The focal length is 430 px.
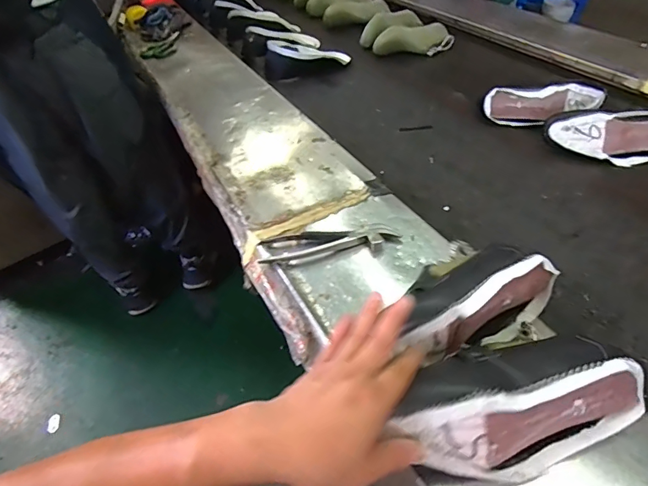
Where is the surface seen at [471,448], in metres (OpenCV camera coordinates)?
(0.120, 0.167, 0.352)

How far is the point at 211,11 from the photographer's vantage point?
5.046ft

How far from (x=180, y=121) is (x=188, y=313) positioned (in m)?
0.696

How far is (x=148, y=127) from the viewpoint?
3.775ft

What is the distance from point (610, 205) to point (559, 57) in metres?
0.613

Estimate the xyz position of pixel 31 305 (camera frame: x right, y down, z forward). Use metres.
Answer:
(-1.008, 0.215, 1.491)

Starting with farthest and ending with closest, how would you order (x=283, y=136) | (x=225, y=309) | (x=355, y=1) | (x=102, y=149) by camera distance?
(x=355, y=1) → (x=225, y=309) → (x=102, y=149) → (x=283, y=136)

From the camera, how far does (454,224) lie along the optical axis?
679mm

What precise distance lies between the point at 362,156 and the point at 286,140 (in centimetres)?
14.9

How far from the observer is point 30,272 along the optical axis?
1631 mm

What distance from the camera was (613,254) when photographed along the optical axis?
61.2cm

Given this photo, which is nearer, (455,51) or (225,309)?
(455,51)

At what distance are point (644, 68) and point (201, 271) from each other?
1393 millimetres

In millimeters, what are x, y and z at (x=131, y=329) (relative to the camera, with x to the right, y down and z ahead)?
(-612, 276, 1378)

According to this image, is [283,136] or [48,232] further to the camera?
[48,232]

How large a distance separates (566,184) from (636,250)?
0.543 ft

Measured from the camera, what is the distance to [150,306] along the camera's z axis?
4.695 ft

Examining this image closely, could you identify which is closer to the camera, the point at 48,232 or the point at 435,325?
the point at 435,325

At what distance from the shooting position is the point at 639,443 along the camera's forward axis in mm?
388

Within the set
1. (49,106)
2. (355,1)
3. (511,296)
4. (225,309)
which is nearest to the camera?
(511,296)

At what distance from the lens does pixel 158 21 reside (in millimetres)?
1352

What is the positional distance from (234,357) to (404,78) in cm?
92.5

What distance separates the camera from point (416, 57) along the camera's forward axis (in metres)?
1.251
